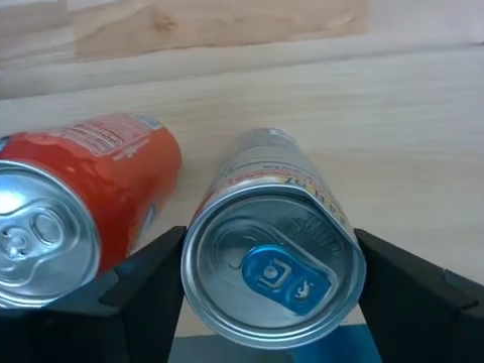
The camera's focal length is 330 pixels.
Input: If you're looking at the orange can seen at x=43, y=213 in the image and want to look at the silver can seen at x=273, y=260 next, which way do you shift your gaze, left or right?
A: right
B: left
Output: A
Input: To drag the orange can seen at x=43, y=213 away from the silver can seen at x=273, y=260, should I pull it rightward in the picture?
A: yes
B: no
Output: B
